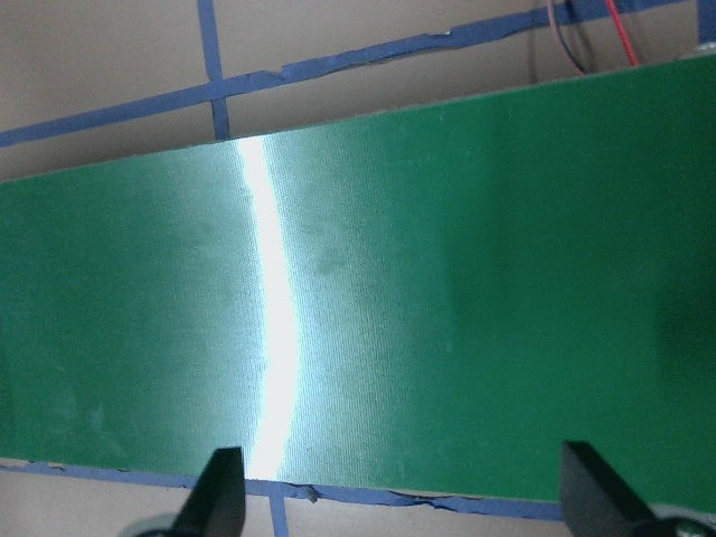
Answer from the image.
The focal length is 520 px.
Query: Between the spot at (352, 92) and the spot at (444, 359), what's closest to the camera?
Result: The spot at (444, 359)
Query: If I'm looking through this camera, how far away is the spot at (247, 199) in meters?
Result: 0.21 meters
Query: Does the spot at (370, 502) lie farther from the camera than the spot at (224, 215)? True or false?
Result: True
Query: I want to know how far the spot at (234, 28) is from the camera. Answer in meters.
Result: 0.28 meters
